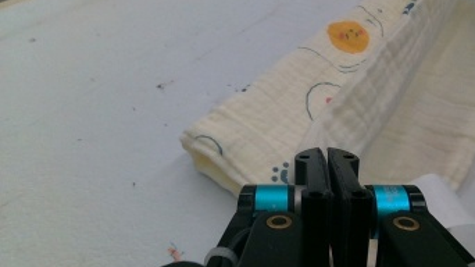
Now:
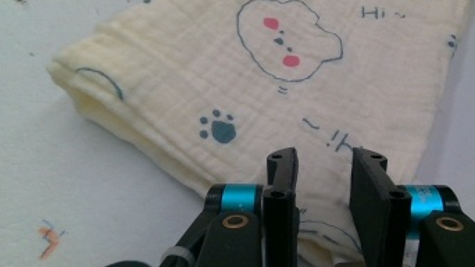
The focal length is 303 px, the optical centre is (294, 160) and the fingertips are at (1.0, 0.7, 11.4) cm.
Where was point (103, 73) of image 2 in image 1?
[211, 137]
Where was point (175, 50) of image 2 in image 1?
[260, 122]
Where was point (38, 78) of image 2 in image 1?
[165, 140]
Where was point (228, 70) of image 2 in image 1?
[297, 135]
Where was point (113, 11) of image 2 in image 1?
[218, 93]
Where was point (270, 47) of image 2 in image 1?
[329, 118]
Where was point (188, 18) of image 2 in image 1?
[270, 100]
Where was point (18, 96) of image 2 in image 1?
[155, 153]
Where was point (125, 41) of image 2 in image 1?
[227, 117]
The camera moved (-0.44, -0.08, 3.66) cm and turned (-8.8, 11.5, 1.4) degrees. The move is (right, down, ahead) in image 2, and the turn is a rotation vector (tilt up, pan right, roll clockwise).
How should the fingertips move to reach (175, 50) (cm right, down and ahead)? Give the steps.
Match in image 1: (260, 122)
Lens distortion: small
Without the rotation = (260, 122) rotated by (8.8, -11.5, -1.4) degrees = (192, 72)
Parallax in y = 72 - 50 = 22 px
Pixels from centre = 72 - 160 = -88 px
Depth = (focal length * move down - pixels from centre * move ahead) / parallax = (303 * (-0.08) - (-88) * 3.66) / 22 = (-24.24 - (-322.08)) / 22 = 297.84 / 22 = 13.5 cm
Right of the camera = (x - centre x) * depth / focal length = (175 - 294) * 13.5 / 303 = -5.3 cm
Down from the camera = (y - centre y) * depth / focal length = (50 - 160) * 13.5 / 303 = -4.9 cm
From the fingertips = (right, down, depth) - fingertips = (-5.3, -4.9, 13.5) - (1.0, 0.7, 11.4) = (-6.3, -5.6, 2.1) cm
Would closing now pinch that exact spot? no
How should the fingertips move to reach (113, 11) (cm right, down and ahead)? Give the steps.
Match in image 1: (218, 93)
Lens distortion: small, but there's too little parallax to triangulate reliably
Depth by eye ~ 16.0 cm
Right of the camera = (x - centre x) * depth / focal length = (113 - 294) * 16.0 / 303 = -9.6 cm
Down from the camera = (y - centre y) * depth / focal length = (11 - 160) * 16.0 / 303 = -7.9 cm
From the fingertips = (right, down, depth) - fingertips = (-9.6, -7.9, 16.0) - (1.0, 0.7, 11.4) = (-10.6, -8.6, 4.6) cm
Would closing now pinch that exact spot? no
